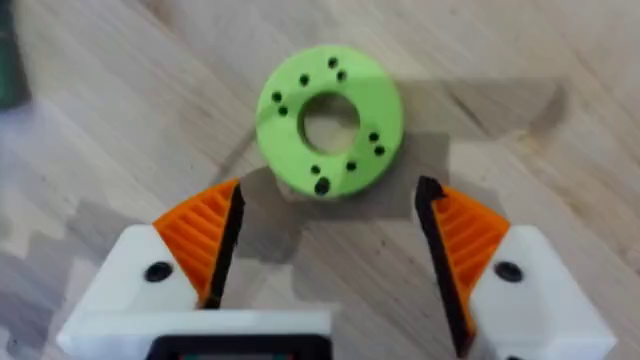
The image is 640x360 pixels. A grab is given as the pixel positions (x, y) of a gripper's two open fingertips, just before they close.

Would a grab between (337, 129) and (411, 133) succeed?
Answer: Yes

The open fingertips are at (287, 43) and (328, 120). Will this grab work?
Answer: Yes

